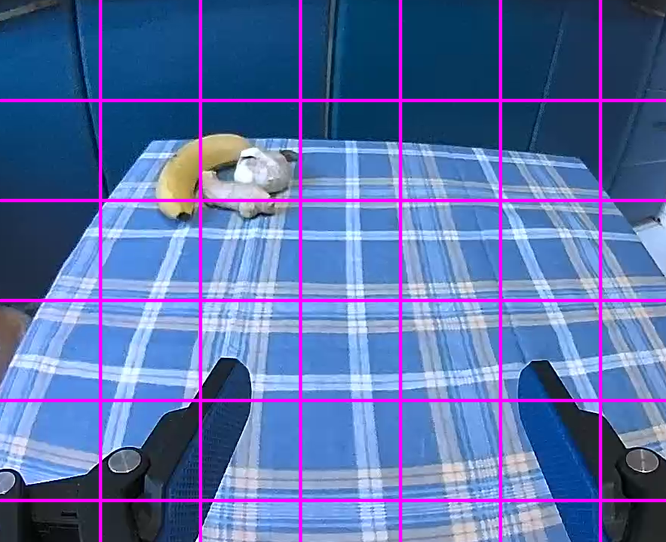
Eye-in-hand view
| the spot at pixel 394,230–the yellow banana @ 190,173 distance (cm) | 20.4 |
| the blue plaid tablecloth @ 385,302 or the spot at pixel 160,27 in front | blue plaid tablecloth @ 385,302 |
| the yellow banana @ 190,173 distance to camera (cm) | 43.4 |
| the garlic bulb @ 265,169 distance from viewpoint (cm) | 43.1 |
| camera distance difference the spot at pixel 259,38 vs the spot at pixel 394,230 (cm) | 20.5 |
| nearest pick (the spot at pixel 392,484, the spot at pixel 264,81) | spot at pixel 392,484 |
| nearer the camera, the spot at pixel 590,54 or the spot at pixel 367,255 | spot at pixel 367,255 |
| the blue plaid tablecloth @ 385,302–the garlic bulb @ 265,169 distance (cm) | 17.9 |
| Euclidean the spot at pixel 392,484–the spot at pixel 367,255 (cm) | 19.7 |
